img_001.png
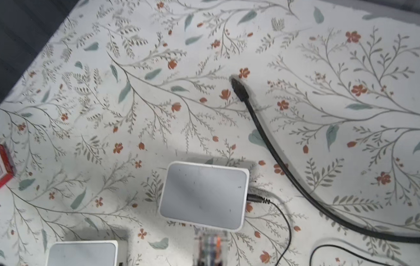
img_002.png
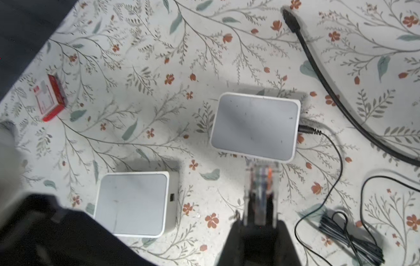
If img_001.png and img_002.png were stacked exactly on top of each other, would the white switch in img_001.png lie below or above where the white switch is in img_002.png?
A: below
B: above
A: below
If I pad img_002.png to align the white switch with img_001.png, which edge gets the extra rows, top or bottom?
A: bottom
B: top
B: top
